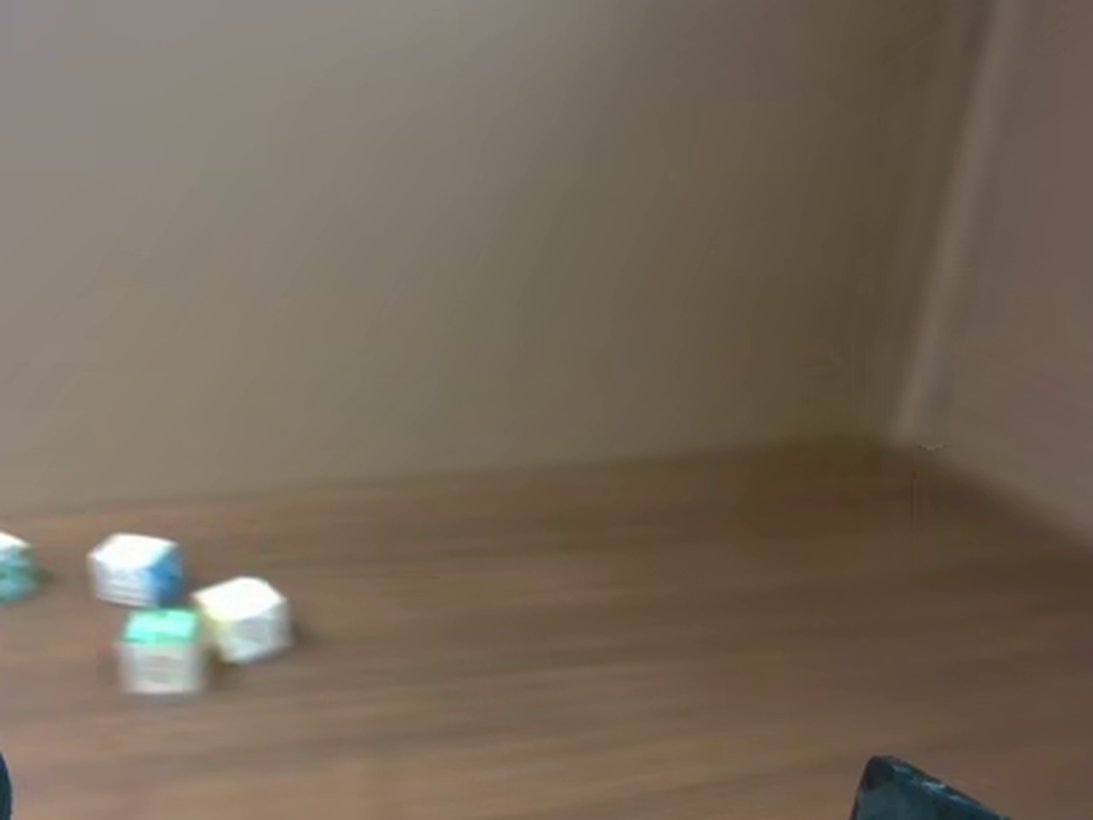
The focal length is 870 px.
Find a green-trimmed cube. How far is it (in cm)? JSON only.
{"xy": [162, 655], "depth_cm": 41.6}
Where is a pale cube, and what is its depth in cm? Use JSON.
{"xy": [245, 612], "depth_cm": 44.0}
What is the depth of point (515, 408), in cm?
65.4
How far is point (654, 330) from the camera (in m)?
0.651
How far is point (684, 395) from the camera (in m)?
0.678
